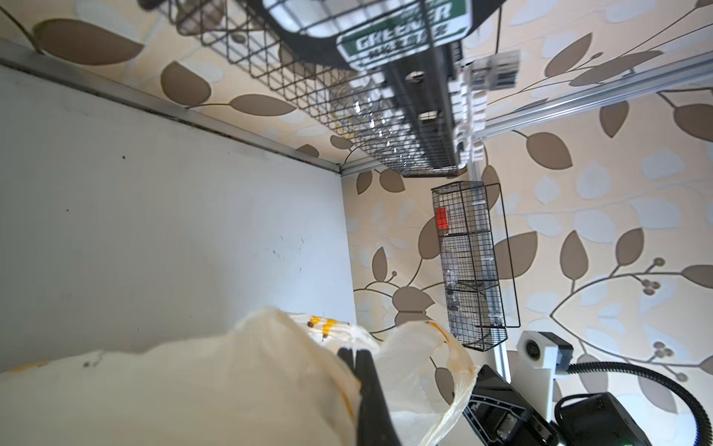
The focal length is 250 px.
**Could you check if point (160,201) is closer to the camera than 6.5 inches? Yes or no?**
no

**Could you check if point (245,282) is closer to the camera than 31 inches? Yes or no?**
yes

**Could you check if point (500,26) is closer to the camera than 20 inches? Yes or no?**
yes

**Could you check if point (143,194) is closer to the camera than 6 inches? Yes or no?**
no

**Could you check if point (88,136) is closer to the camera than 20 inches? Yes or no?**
yes

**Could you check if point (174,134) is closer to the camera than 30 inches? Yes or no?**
yes

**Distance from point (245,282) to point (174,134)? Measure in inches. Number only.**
10.3

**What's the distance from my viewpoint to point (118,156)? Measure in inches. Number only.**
12.9

